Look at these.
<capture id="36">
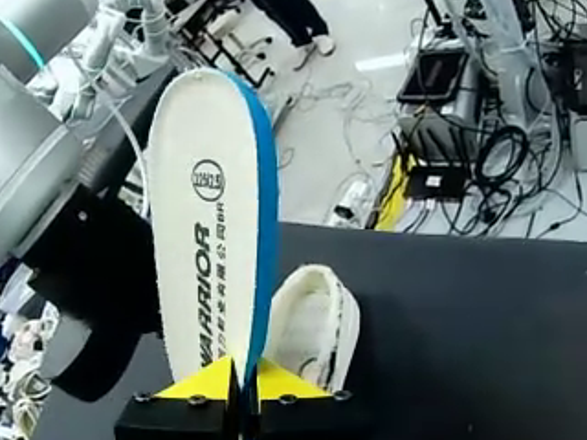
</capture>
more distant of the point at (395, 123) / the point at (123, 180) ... the point at (395, 123)
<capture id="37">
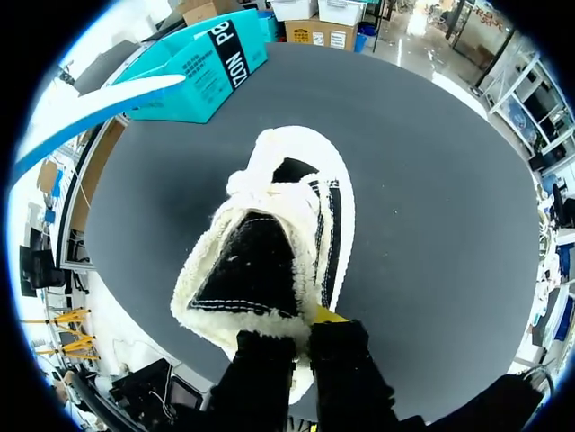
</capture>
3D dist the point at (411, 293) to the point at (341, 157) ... 0.20m
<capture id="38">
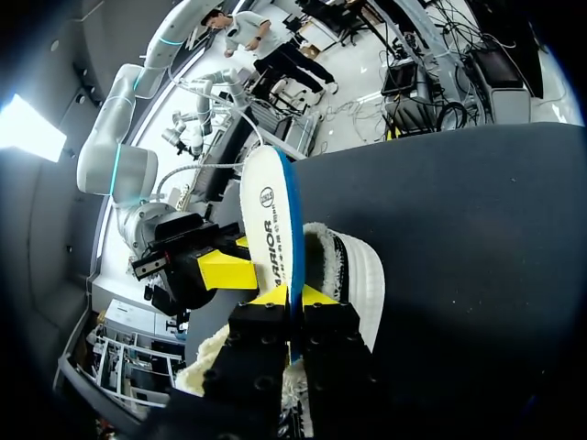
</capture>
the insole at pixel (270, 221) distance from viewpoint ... 0.11m
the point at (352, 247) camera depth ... 0.12m
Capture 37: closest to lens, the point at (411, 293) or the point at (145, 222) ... the point at (411, 293)
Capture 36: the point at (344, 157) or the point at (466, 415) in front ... the point at (466, 415)
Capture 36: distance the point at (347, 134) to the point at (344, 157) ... 0.14m
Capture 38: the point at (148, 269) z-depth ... 0.13m
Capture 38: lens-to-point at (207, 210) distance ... 3.85m
